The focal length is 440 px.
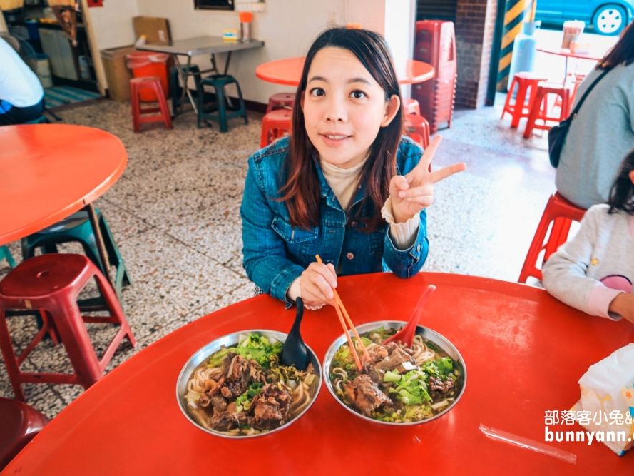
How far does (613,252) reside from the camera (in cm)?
124

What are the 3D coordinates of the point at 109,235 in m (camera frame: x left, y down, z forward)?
(1.16, -0.02, 2.49)

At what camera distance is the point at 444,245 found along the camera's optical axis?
9.63 feet

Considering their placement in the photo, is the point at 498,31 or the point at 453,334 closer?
the point at 453,334

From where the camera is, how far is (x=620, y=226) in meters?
1.24

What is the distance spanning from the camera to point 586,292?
1.04 meters

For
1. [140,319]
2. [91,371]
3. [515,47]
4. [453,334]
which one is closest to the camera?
[453,334]

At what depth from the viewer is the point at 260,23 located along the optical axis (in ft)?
17.7

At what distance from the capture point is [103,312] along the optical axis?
2470 millimetres

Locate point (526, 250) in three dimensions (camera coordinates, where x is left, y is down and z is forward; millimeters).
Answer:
(-1351, 83, 2821)

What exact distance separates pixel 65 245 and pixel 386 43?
284 cm

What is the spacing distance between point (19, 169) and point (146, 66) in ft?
16.4

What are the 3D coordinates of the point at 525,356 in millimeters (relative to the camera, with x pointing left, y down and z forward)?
(-437, 248, 916)

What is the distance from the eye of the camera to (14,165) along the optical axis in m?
1.90

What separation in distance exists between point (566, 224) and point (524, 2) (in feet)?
15.1

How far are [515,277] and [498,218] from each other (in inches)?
30.2

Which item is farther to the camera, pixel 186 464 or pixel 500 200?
pixel 500 200

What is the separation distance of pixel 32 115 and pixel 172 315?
234 cm

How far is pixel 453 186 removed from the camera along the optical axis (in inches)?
148

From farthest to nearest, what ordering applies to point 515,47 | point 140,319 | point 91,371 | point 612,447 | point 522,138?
point 515,47
point 522,138
point 140,319
point 91,371
point 612,447

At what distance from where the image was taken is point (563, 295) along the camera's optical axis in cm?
106

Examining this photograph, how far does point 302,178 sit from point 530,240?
2.23 m

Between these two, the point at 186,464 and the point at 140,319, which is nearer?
the point at 186,464
